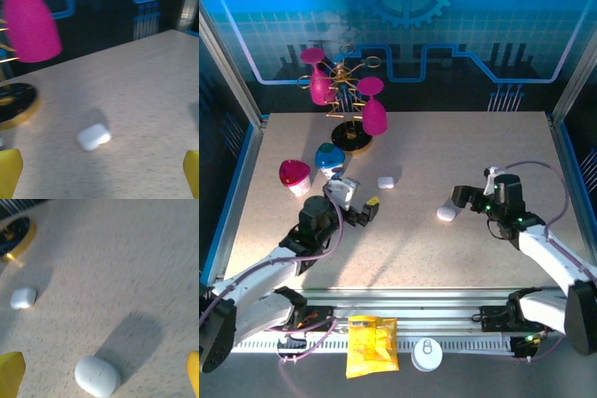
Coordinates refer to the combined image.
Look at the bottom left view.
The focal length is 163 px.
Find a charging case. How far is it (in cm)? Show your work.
Location: (97, 376)
Opposite edges: (77, 363), (116, 389)
Span in the image = sqrt((116 - 77)^2 + (389 - 363)^2) = 47 px
Real span: about 5.8 cm
Depth = focal length * real span / span in the image = 163 * 5.8 / 47 = 20.1 cm
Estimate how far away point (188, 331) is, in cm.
19.6
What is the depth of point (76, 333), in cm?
26.2
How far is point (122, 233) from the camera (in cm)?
30.9
